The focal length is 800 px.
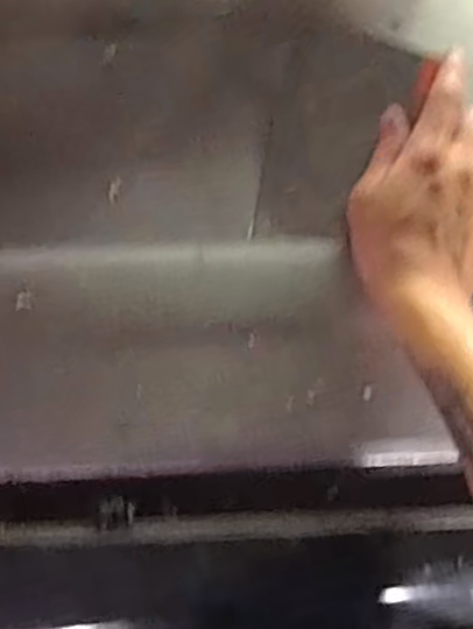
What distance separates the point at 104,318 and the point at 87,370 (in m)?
0.032

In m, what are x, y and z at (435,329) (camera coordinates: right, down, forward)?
(0.099, 0.008, 0.400)

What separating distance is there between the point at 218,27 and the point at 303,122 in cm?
8.5

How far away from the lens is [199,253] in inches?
19.02

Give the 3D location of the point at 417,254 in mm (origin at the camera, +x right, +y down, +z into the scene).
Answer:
(100, -33, 441)

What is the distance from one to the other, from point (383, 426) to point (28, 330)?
216 millimetres

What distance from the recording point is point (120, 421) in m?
0.462

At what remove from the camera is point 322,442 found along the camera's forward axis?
0.468 meters

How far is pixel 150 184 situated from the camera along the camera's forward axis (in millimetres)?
496

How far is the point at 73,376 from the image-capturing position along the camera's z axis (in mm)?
463

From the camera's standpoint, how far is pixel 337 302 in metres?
0.477

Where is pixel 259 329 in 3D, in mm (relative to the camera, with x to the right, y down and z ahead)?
(13, 9, 476)

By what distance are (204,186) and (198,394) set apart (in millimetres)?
129

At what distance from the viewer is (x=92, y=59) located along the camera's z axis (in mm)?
508

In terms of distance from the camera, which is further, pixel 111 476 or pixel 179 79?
pixel 179 79

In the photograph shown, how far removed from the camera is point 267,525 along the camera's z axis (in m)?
0.476

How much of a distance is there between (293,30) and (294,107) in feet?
0.168

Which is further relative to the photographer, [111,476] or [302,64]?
[302,64]

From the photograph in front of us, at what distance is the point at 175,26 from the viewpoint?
1.691 feet

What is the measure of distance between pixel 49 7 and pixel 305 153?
0.188 m
